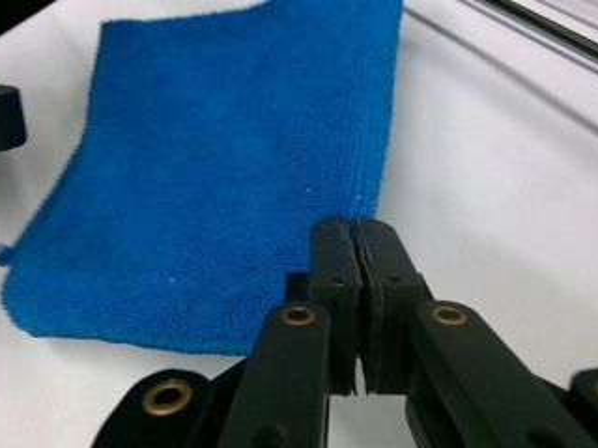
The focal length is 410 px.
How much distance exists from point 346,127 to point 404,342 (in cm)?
9.8

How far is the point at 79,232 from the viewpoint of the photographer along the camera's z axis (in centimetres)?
17.9

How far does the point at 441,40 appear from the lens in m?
0.178

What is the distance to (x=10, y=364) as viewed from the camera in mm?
167

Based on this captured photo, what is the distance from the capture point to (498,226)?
0.136m

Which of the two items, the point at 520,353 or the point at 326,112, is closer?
the point at 520,353

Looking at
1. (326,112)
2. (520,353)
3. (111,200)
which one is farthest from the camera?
(111,200)

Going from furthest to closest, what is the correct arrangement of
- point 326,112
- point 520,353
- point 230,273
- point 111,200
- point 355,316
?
1. point 111,200
2. point 326,112
3. point 230,273
4. point 520,353
5. point 355,316

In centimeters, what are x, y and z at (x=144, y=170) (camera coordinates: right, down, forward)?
(-7.0, -2.4, 18.6)

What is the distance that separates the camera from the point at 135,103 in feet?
0.675

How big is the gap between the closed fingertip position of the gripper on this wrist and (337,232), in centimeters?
1.5

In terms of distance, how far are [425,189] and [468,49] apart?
71 millimetres

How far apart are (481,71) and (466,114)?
0.023m

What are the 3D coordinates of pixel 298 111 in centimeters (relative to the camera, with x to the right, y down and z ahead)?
(0.0, -4.8, 17.1)

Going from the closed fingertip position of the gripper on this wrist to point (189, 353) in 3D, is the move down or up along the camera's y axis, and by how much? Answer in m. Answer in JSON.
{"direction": "down", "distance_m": 0.034}

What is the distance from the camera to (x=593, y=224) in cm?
12.7

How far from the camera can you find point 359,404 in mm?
125

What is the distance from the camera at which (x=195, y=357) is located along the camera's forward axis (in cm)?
13.6

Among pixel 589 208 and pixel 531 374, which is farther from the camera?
pixel 589 208

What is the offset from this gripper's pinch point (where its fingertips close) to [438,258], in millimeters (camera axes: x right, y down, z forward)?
(35, 5, 25)

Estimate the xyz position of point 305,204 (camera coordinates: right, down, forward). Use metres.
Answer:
(0.002, -0.007, 0.145)

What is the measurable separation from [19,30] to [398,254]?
326 millimetres

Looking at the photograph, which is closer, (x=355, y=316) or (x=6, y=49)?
(x=355, y=316)

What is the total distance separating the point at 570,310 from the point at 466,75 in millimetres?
101

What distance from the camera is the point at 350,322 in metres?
0.076

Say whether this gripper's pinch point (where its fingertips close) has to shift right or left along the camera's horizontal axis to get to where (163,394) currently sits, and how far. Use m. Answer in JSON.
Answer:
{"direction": "left", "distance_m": 0.032}
